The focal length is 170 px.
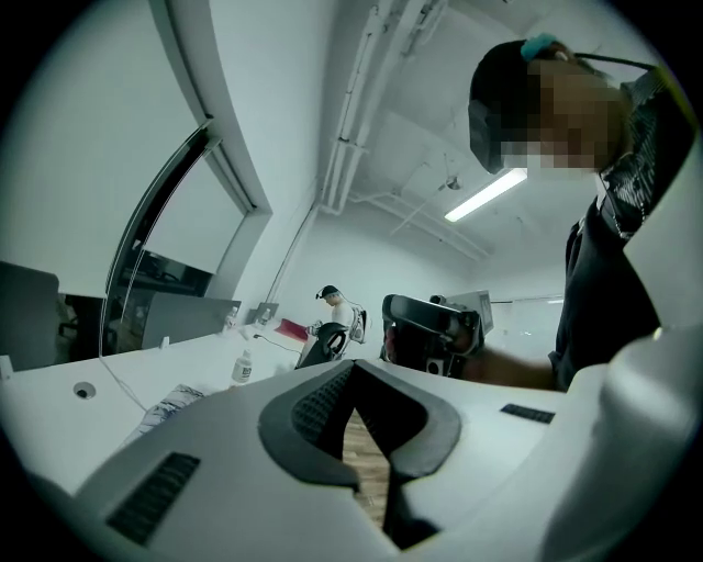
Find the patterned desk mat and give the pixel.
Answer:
(166, 405)

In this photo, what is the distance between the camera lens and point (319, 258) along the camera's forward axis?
2.761 meters

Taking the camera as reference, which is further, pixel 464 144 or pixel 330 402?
pixel 464 144

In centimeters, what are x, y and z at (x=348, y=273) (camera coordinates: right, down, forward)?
(-4.1, -12.7, 277.7)

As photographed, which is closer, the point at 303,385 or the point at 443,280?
the point at 303,385

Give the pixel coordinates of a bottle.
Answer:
(243, 368)

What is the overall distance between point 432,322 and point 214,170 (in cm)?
92.1

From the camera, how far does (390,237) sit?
117.98 inches

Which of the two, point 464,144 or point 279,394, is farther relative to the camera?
point 464,144

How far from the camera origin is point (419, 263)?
2.965 metres

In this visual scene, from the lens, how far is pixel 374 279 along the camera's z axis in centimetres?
281.6

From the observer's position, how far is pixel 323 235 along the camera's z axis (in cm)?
284.7

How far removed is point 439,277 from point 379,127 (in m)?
2.661

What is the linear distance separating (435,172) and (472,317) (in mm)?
2844

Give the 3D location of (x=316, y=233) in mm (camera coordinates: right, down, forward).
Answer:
(-607, -855, 2839)

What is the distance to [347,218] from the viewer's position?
2964mm

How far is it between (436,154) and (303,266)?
2669 mm

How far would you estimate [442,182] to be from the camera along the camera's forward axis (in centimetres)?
224.1

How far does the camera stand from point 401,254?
2.964 metres
